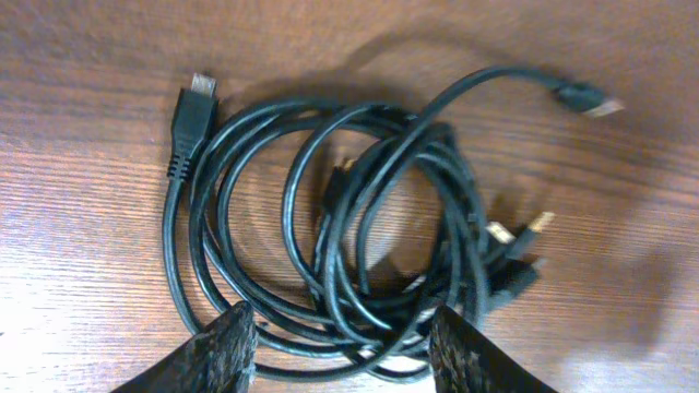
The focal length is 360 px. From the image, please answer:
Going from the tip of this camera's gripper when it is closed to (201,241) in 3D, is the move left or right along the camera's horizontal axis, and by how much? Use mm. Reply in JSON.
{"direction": "left", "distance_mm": 66}

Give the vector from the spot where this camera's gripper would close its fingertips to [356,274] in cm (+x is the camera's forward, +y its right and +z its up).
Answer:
(9.3, 0.4, -0.7)

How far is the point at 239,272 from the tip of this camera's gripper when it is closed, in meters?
0.084

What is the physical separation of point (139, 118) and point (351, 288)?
0.120 m

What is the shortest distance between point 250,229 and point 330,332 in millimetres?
65

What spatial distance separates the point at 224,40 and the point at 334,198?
0.278 ft

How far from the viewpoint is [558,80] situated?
19.1cm

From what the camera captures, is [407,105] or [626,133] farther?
[626,133]

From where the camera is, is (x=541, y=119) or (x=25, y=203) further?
(x=541, y=119)

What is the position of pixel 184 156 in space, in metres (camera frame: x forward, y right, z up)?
(0.151, -0.071, 0.017)

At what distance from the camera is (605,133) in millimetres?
208

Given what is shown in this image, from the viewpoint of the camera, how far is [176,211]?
0.510 ft

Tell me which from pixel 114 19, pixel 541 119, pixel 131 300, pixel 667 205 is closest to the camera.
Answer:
pixel 114 19

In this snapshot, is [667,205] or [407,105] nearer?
[407,105]

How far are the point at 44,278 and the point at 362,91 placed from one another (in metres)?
0.168

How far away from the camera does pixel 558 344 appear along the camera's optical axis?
228 mm

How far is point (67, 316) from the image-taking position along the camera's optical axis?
16.0 centimetres

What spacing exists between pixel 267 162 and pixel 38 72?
0.318 ft

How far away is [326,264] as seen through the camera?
0.153 m

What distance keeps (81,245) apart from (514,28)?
23.5cm

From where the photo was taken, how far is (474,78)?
0.172 metres

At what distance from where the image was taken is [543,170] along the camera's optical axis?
20.3 centimetres

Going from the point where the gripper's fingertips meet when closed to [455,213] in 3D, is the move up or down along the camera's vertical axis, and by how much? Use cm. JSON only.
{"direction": "up", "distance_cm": 2.6}

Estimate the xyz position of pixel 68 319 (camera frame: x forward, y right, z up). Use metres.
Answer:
(0.161, -0.129, -0.056)

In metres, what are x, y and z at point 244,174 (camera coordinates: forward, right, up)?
(0.167, -0.050, 0.011)

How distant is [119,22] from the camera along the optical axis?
5.74 inches

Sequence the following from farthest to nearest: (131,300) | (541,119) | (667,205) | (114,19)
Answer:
1. (667,205)
2. (541,119)
3. (131,300)
4. (114,19)
